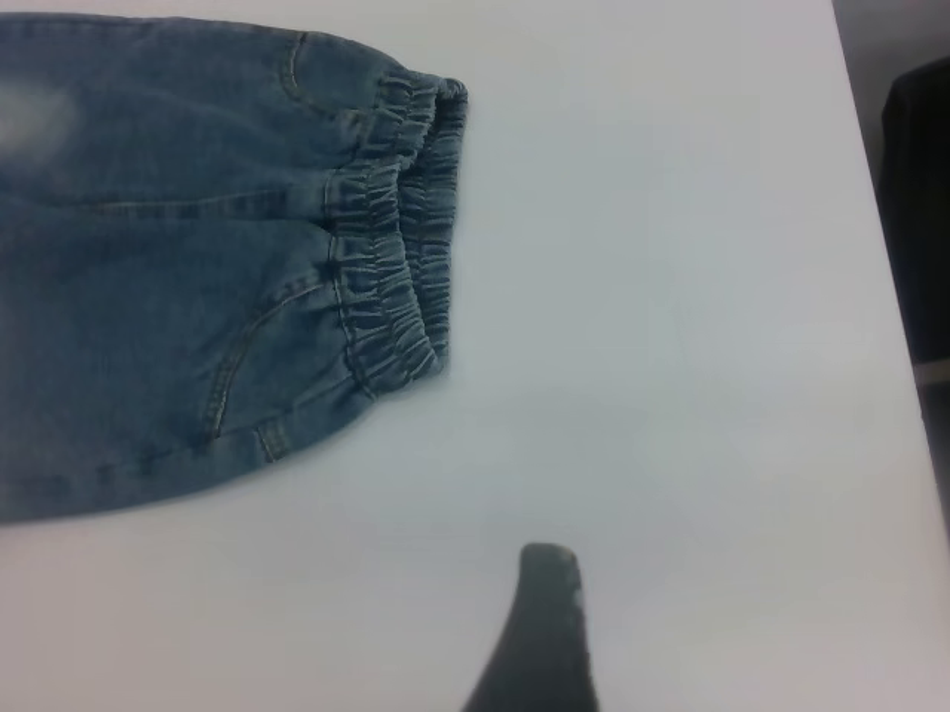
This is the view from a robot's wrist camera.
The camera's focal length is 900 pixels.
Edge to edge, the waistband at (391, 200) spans 0.071 m.
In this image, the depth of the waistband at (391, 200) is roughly 0.544 m.
